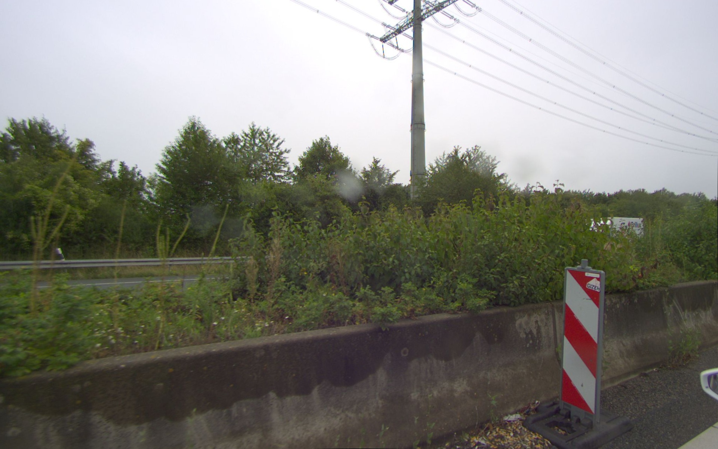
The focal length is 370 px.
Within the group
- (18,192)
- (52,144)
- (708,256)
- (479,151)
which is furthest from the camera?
(479,151)

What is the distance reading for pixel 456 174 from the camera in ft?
108

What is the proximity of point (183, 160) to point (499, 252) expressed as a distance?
2195 cm

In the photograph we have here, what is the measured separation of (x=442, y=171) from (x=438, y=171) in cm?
123

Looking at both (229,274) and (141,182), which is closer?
(229,274)

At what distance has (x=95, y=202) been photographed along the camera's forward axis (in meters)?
19.3

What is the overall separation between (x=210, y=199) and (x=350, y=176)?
14.6m

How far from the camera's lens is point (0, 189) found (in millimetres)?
17027

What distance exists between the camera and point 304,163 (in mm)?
35092

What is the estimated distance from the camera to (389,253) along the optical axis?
3.42 metres

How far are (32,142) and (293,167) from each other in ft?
57.5

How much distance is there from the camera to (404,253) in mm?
3475

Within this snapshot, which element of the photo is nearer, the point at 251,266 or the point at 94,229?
the point at 251,266

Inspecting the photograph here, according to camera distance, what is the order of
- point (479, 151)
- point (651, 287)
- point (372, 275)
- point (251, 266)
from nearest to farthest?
point (372, 275) → point (251, 266) → point (651, 287) → point (479, 151)

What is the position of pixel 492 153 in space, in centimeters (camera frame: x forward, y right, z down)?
(3328, 1182, -638)

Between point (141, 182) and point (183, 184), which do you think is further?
point (141, 182)

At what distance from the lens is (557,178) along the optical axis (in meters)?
3.67

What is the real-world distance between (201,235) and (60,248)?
6554 millimetres

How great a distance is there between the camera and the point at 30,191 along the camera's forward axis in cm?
1753

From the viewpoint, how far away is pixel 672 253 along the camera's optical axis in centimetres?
644

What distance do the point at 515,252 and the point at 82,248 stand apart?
72.3 feet

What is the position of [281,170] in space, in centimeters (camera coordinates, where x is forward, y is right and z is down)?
(3437, -752, -512)

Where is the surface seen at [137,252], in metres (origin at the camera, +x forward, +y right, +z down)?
(20.07, -12.25, 1.30)
